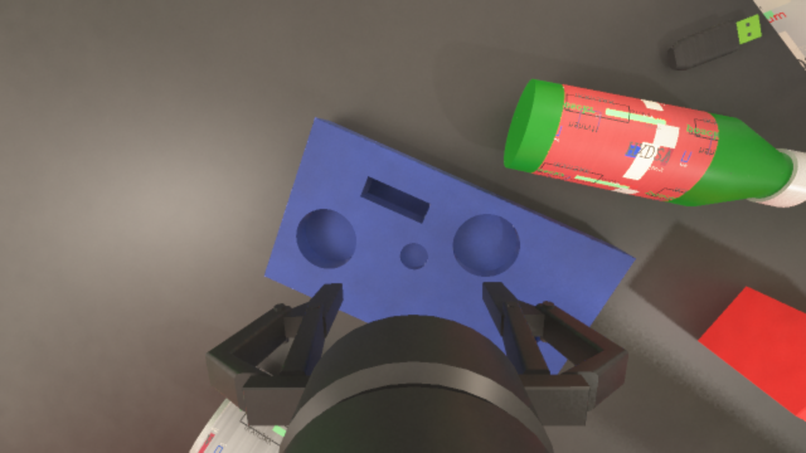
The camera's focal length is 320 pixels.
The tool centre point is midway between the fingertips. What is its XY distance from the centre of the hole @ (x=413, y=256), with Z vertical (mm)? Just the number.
4
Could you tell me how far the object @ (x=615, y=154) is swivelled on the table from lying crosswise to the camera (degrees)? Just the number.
12
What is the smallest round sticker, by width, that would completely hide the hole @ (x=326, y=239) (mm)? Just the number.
43
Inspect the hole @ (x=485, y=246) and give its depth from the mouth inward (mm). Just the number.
10
